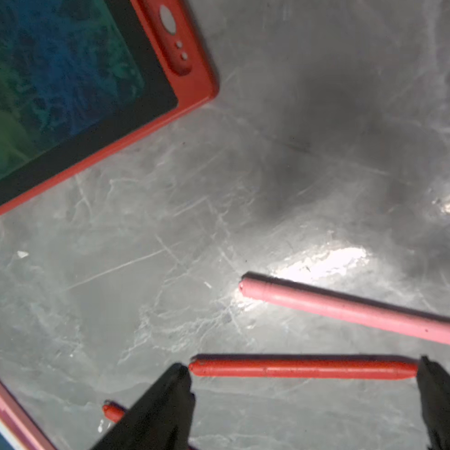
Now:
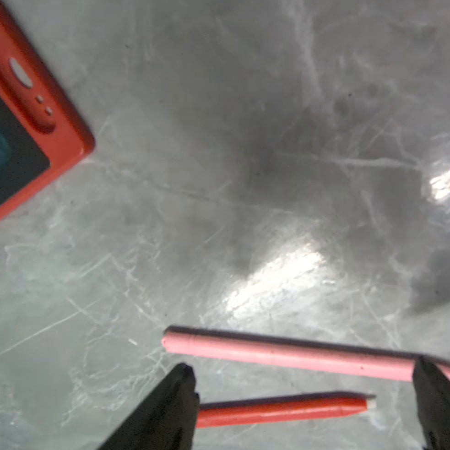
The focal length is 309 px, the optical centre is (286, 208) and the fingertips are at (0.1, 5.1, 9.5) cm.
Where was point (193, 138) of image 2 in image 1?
[309, 94]
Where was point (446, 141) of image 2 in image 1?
out of view
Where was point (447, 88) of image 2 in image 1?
out of view
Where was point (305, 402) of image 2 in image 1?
[361, 362]
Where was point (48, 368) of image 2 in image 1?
[119, 303]
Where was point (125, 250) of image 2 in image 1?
[222, 194]
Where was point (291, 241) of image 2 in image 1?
[380, 201]
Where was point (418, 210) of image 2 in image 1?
out of view
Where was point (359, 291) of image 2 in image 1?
[435, 256]
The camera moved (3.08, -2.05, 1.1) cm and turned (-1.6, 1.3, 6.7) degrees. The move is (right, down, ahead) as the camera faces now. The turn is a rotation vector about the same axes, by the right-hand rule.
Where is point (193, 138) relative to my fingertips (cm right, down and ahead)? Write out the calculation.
Match in image 1: (309, 94)
Lens distortion: small
Corrected for the turn = (309, 94) rotated by (1.6, -1.3, -6.7) degrees = (288, 83)
Shift in x = 288 - 193 = 95 px
Pixels from centre = 288 - 286 = 2 px
Depth = (focal length * move right - pixels from centre * move ahead) / shift = (309 * 3.08 - 2 * 1.1) / 95 = (951.72 - 2.2) / 95 = 949.52 / 95 = 10.0 cm
Right of the camera: about -3.0 cm
Down from the camera: about -2.1 cm
From the fingertips = (right, down, depth) - fingertips = (-3.0, -2.1, 10.0) - (0.1, 5.1, 9.5) = (-3.1, -7.2, 0.5) cm
Between the fingers? no
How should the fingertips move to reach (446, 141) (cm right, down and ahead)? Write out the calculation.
Match in image 1: out of view, so can't triangulate
Depth by eye: about 8.9 cm
Right of the camera = (x - centre x) * depth / focal length = (446 - 286) * 8.9 / 309 = 4.6 cm
Down from the camera = (y - centre y) * depth / focal length = (141 - 208) * 8.9 / 309 = -1.9 cm
From the fingertips = (right, down, depth) - fingertips = (4.6, -1.9, 8.9) - (0.1, 5.1, 9.5) = (4.5, -7.0, -0.6) cm
Between the fingers? no
